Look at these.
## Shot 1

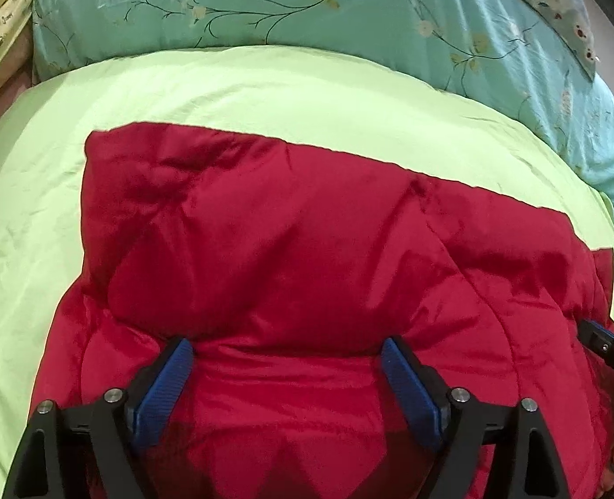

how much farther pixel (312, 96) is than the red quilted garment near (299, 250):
17.2 cm
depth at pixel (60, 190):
17.3 cm
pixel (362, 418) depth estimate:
9.4 cm
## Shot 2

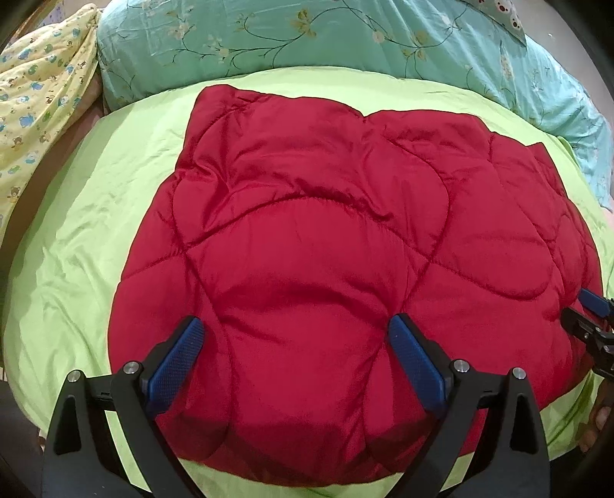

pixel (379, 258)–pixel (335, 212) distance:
3.5 cm
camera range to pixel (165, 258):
12.0 cm
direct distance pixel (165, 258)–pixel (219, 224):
3.7 cm
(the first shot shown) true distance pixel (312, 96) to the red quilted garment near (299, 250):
24.6 cm
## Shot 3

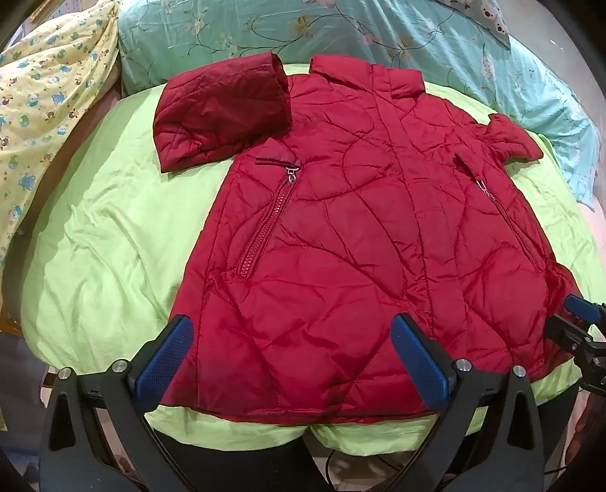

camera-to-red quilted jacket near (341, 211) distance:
24.4 cm
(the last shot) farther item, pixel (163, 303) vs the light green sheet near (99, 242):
the light green sheet near (99, 242)
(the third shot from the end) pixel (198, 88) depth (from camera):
25.4 cm
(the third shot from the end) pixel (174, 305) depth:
10.2 cm
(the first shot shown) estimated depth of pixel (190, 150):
10.2 cm
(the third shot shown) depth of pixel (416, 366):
7.9 cm
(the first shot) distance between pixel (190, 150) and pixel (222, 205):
2.9 cm
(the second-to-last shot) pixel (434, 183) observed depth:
13.3 cm
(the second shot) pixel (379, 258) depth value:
11.7 cm
